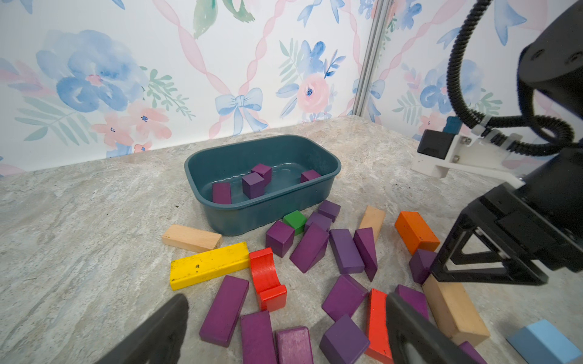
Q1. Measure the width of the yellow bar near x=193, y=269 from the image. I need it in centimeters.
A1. 3.1 cm

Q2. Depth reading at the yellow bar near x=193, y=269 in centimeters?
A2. 23.7 cm

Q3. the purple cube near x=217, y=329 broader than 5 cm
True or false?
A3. false

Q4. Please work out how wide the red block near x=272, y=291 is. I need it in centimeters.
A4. 2.8 cm

